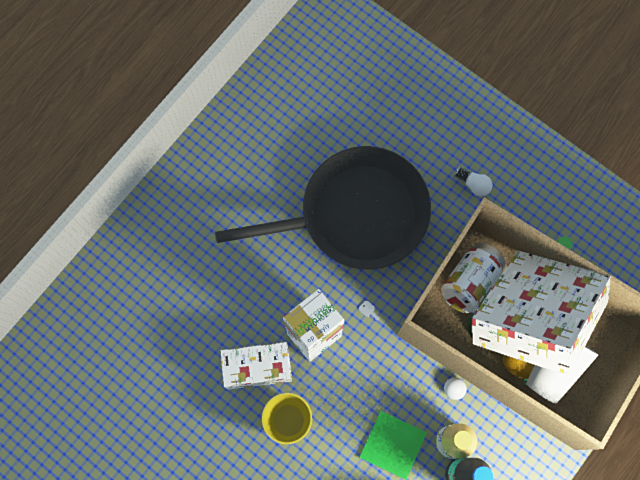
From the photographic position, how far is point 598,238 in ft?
5.829

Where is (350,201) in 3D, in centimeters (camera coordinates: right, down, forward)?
(5.8, -7.4, 178.9)

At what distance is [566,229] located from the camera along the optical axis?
5.843 ft

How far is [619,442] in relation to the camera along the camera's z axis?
2.434 metres

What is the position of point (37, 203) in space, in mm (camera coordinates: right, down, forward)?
(-781, -101, 2584)

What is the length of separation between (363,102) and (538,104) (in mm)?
979

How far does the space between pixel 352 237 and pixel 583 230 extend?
1.446ft

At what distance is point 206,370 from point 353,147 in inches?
19.67

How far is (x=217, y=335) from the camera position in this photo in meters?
1.733

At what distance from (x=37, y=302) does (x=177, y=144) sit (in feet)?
1.312

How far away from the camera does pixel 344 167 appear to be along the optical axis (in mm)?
1798

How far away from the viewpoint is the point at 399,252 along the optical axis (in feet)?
5.740

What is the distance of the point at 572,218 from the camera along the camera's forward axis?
178.6 cm

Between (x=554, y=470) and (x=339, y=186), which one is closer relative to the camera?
(x=554, y=470)

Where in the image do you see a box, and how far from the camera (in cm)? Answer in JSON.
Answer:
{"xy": [256, 365], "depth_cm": 164.7}

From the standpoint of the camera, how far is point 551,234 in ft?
5.835

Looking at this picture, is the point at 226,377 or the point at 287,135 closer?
the point at 226,377

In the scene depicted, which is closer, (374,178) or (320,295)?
(320,295)
